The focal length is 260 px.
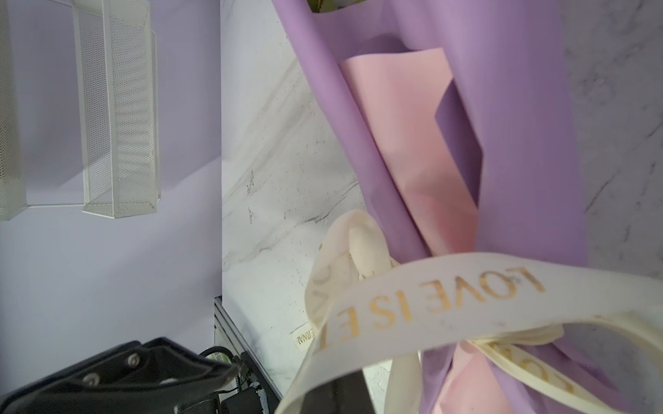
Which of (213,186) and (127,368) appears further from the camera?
(213,186)

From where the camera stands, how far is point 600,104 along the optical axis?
122 mm

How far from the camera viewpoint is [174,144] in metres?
0.574

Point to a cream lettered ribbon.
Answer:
[430,297]

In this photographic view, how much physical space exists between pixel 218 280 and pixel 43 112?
0.447m

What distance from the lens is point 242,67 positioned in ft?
1.535

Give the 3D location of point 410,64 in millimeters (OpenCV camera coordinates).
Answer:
(40, -68, 130)

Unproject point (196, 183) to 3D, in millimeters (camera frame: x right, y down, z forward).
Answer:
(-316, -53, 611)

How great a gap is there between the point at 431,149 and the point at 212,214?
2.037 ft

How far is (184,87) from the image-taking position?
0.568 m

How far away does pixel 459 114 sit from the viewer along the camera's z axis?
79mm

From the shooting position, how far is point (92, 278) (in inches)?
20.49

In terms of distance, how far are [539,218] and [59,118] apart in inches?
26.35

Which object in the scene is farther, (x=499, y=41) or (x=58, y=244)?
(x=58, y=244)

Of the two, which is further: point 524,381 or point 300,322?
point 300,322

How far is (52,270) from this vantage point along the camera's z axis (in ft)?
1.583

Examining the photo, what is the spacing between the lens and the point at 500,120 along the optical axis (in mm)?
75

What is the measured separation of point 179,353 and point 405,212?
149mm
